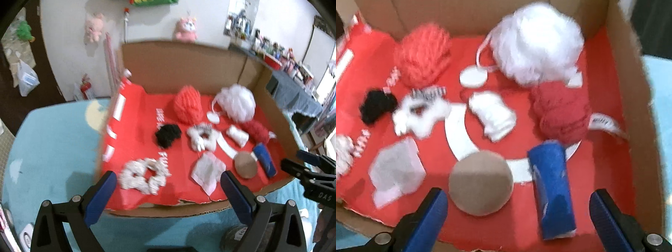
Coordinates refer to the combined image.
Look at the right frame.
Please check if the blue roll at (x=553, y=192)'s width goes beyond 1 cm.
yes
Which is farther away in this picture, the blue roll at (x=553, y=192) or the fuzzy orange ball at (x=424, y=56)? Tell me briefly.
The farther one is the fuzzy orange ball.
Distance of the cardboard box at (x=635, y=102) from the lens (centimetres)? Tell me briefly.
Depth: 15.3 cm.
